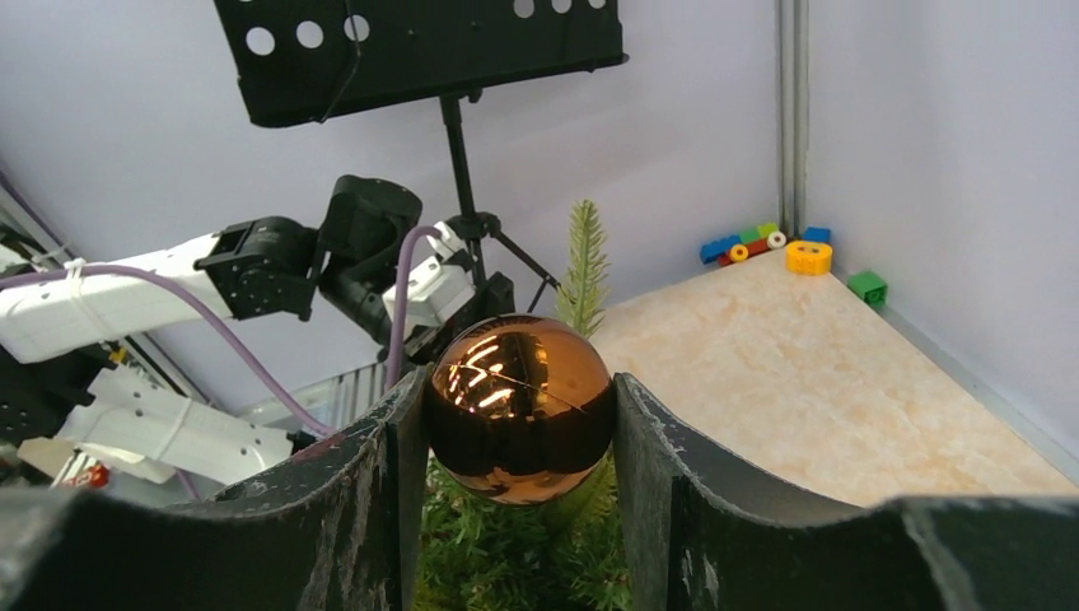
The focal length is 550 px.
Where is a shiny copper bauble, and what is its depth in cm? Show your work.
Location: (518, 397)
Opposite edges: (445, 352), (595, 464)
Size in pixels = sqrt((595 - 445)**2 + (464 - 352)**2) = 187 px
True size ~ 4.3 cm
Depth = focal length * true size / size in pixels = 550 * 4.3 / 187 = 12.6 cm
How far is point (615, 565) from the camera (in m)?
0.219
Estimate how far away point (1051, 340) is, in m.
0.527
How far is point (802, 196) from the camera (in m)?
0.872
